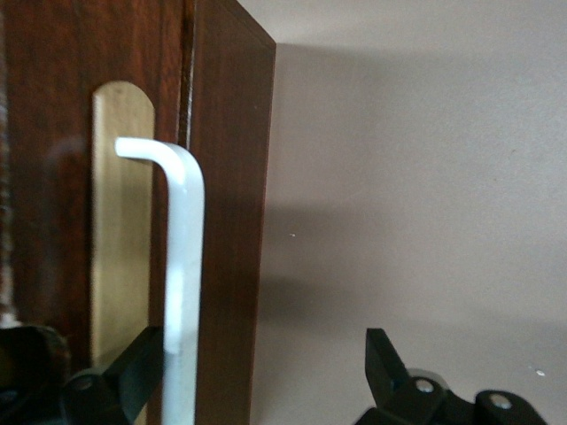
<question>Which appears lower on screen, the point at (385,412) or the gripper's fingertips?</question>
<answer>the point at (385,412)</answer>
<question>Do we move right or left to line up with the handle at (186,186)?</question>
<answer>left</answer>
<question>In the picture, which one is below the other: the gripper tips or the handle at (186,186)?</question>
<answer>the gripper tips</answer>
